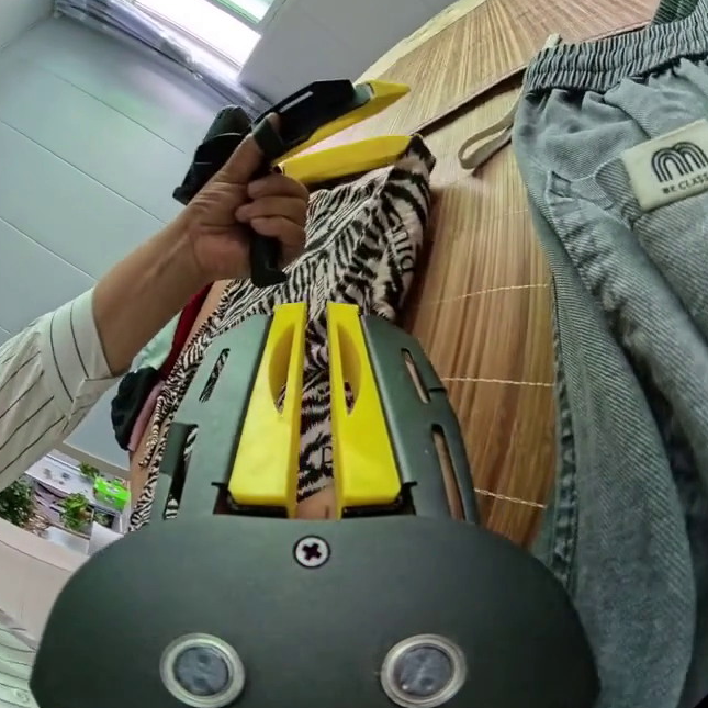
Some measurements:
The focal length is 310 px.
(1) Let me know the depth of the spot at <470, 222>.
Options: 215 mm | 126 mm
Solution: 215 mm
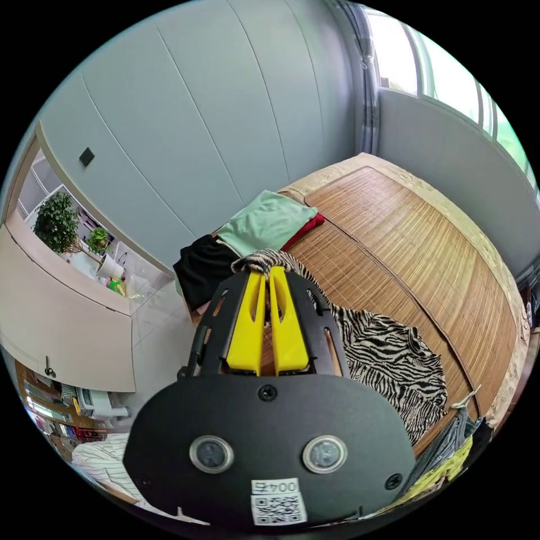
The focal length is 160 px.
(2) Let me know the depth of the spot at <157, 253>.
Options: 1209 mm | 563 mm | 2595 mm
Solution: 1209 mm
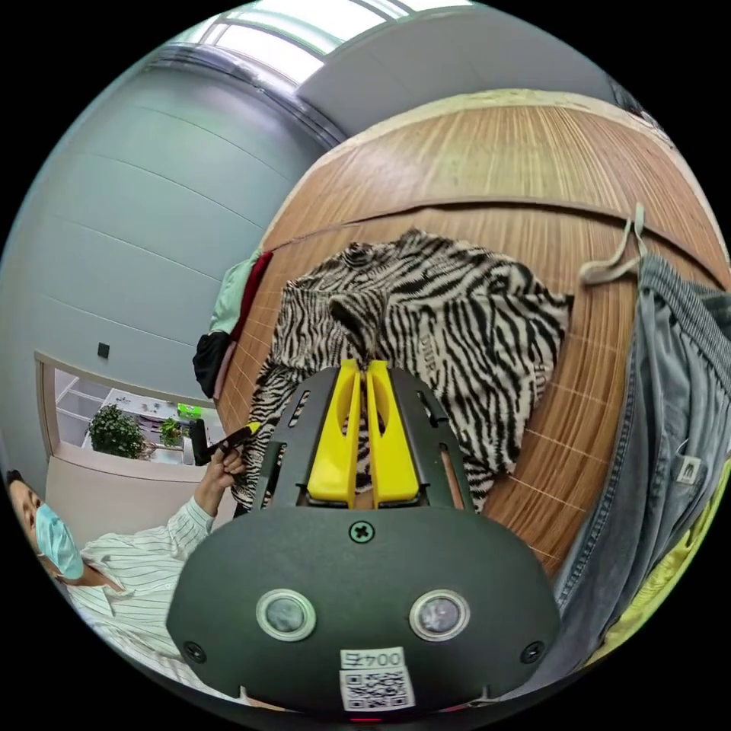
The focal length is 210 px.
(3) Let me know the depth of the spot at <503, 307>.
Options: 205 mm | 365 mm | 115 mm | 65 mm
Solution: 205 mm
